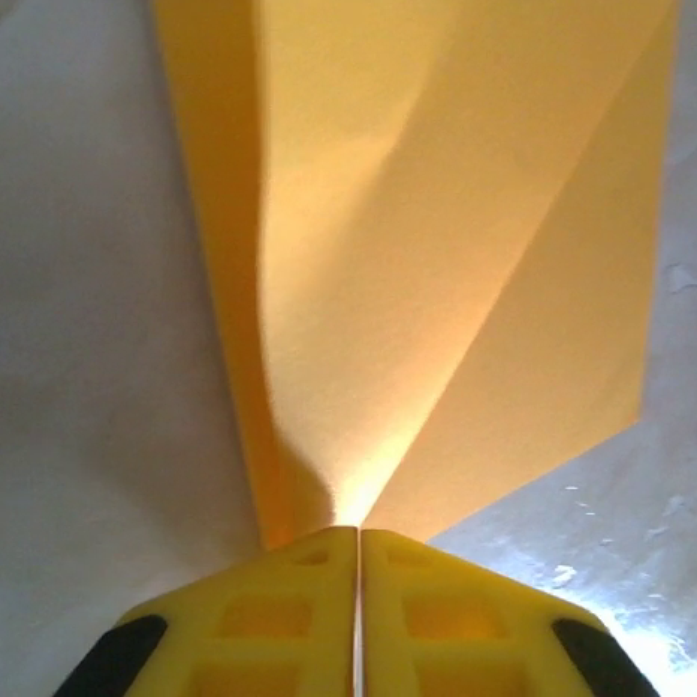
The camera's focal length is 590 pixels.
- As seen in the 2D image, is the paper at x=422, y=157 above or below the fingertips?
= above
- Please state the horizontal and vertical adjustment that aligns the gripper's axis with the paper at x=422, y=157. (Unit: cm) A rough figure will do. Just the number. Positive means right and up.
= [1, 6]
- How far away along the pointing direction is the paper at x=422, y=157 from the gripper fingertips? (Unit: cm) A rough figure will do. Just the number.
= 2
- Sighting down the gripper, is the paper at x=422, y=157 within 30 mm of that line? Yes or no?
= no
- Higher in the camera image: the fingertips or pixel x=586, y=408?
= pixel x=586, y=408
